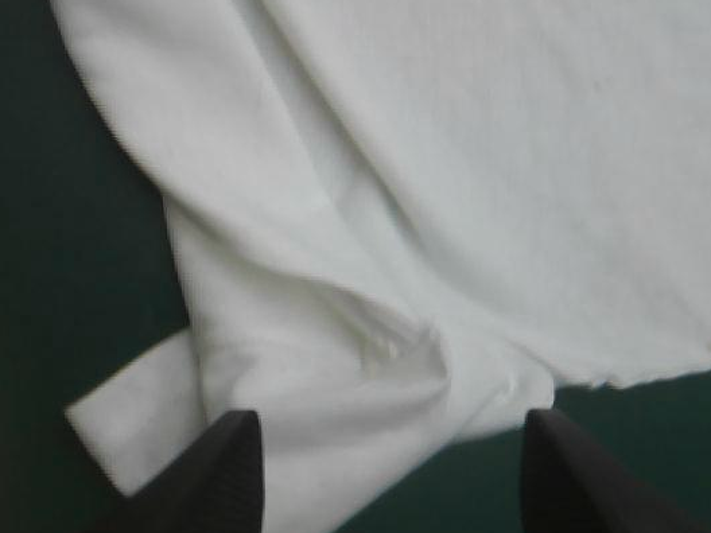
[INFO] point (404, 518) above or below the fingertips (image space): below
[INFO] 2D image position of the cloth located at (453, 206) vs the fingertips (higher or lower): higher
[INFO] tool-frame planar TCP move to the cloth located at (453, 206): right 0.9 inches, up 0.3 inches
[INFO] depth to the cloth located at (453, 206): 10.3 inches
